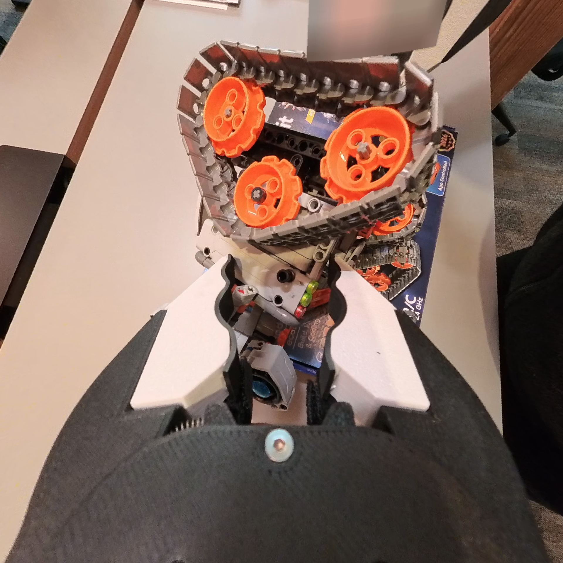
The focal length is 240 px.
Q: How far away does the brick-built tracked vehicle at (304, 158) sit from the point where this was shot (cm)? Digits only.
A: 12.1
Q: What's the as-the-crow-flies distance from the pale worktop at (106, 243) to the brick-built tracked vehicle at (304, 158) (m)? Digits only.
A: 0.299
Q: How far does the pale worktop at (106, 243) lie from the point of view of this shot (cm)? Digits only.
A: 30.3
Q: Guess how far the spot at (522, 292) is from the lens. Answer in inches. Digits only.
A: 10.3
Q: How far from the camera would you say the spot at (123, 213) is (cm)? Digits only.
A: 31.3
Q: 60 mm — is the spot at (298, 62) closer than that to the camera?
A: No
